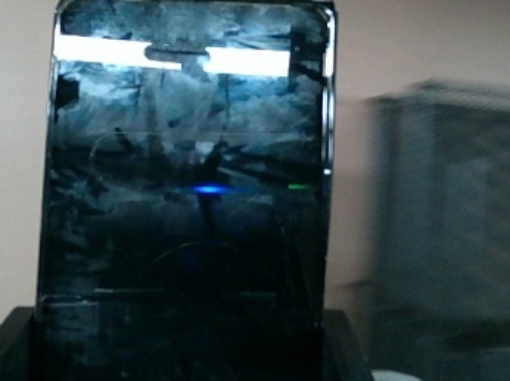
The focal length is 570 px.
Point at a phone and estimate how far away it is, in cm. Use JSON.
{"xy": [192, 111], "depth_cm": 14.1}
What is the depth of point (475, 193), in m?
0.422
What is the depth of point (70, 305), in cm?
13.9
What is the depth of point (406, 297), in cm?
40.3
